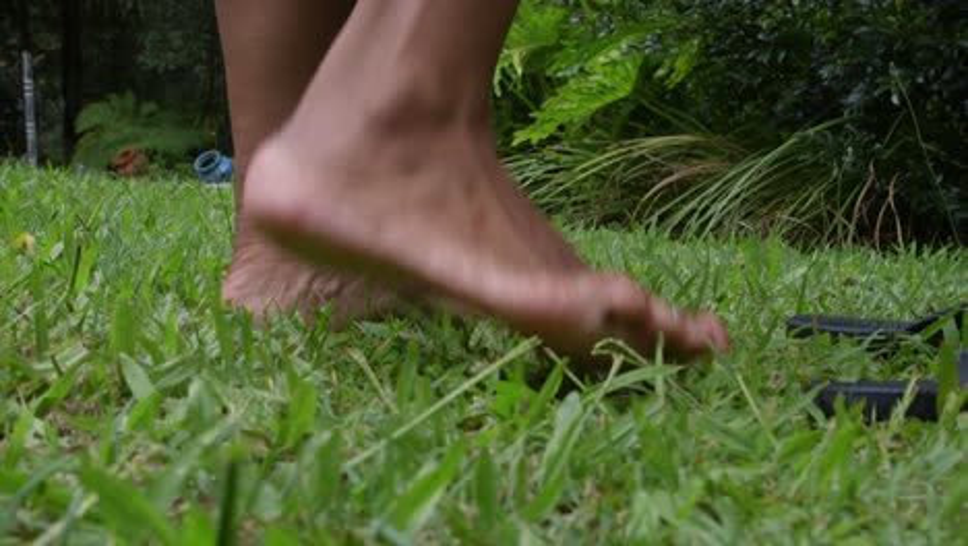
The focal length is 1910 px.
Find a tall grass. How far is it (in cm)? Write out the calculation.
Location: (710, 189)
Opposite edges: (507, 164), (892, 205)
Span in pixels = √((892 − 507)² + (205 − 164)²) = 387 px
Real span ≈ 77.3 cm
Depth = focal length × real span / span in pixels = 1910 × 77.3 / 387 = 381.5 cm
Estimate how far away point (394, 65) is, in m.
1.65
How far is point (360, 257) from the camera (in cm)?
161.9
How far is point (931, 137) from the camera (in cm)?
345.8
